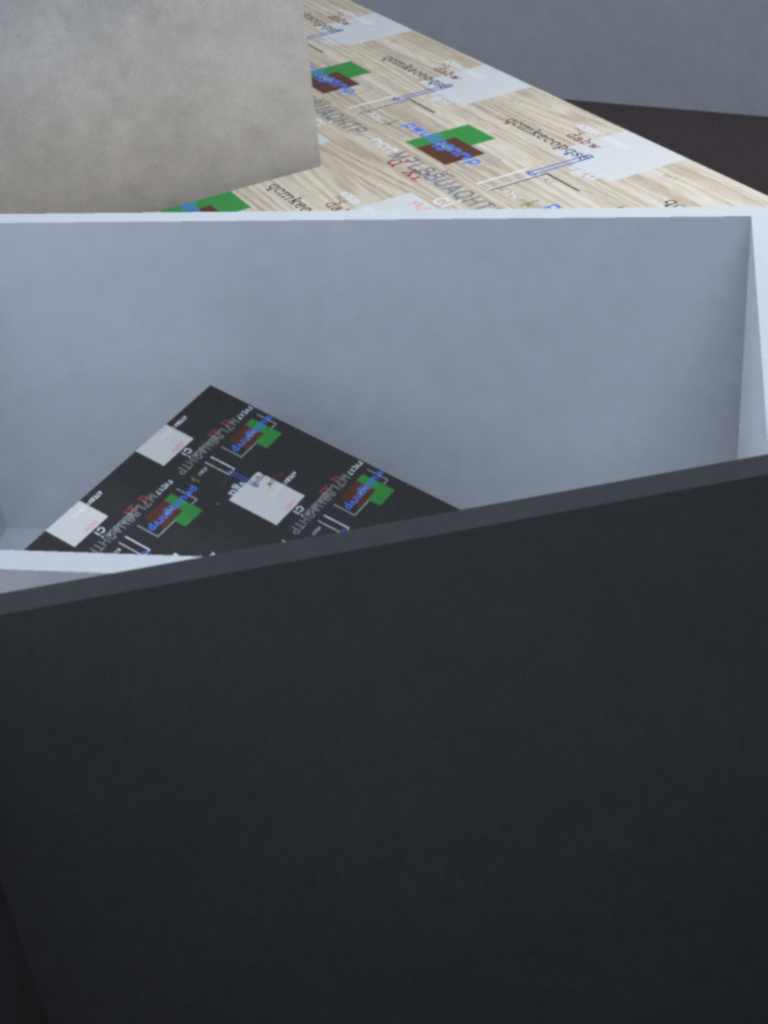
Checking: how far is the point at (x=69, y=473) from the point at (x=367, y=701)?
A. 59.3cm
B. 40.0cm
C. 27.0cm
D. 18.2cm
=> B. 40.0cm
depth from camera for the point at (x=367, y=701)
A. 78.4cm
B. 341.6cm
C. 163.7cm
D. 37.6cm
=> D. 37.6cm
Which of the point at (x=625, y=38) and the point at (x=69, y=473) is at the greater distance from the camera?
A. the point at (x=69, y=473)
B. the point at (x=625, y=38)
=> B. the point at (x=625, y=38)
